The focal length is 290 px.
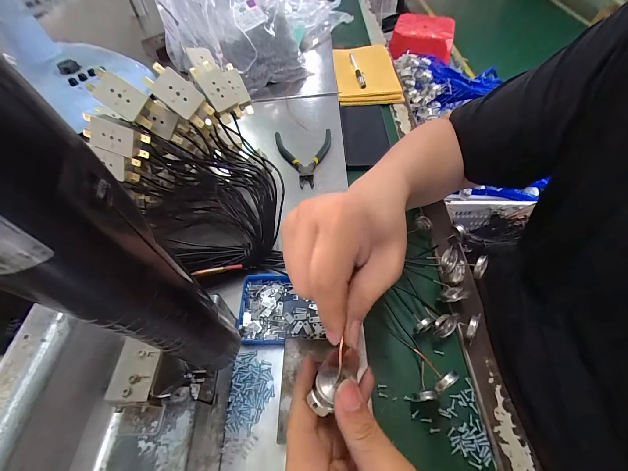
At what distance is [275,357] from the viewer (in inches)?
10.90

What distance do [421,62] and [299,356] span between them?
1.316m

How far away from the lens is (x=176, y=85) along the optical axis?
0.246 m

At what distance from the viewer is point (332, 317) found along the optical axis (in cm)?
16.0

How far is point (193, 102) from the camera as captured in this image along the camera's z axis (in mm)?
251

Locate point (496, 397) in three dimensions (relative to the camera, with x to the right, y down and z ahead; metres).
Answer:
(0.174, 0.154, 0.273)

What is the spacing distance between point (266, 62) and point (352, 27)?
0.386m

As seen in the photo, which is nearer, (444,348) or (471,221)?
(444,348)

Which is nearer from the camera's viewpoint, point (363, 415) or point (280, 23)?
point (363, 415)

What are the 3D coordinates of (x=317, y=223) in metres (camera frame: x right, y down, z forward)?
(0.002, -0.007, 0.165)

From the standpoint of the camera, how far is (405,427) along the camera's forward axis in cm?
26.4

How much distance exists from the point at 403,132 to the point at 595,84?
12.04 inches

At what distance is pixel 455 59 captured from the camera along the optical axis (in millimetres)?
2170

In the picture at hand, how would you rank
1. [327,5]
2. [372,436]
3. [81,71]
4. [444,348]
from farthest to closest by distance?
1. [327,5]
2. [81,71]
3. [444,348]
4. [372,436]

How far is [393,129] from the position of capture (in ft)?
2.013

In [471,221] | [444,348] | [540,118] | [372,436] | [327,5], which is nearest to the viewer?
[372,436]

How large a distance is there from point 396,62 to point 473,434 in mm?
1312

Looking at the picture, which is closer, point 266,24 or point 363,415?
point 363,415

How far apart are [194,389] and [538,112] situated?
36.1 centimetres

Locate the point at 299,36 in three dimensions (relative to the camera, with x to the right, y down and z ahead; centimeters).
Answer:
(-3.4, -47.2, 68.0)

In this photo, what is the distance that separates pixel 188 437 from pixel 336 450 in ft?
0.302

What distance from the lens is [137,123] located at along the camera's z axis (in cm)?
25.5

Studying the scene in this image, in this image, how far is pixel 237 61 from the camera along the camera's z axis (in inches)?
21.50
